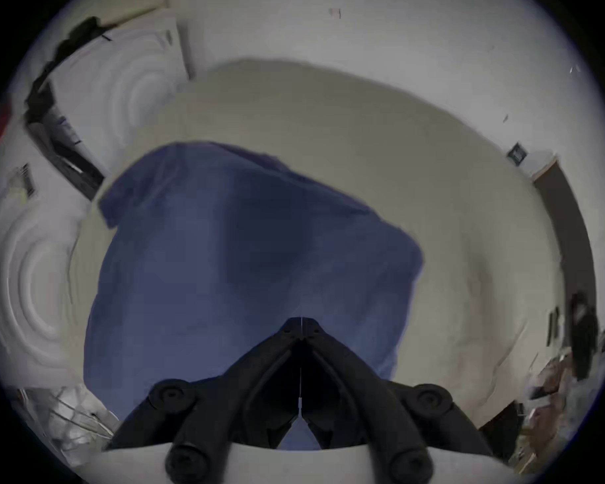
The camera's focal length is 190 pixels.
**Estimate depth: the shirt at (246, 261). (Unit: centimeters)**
22.1 cm

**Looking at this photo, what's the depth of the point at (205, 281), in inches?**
8.1 in

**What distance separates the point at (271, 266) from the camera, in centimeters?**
22.4 cm

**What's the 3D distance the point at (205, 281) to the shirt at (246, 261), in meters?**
0.058 m

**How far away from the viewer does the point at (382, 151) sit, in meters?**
0.324 m

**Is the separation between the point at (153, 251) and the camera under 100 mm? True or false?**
false

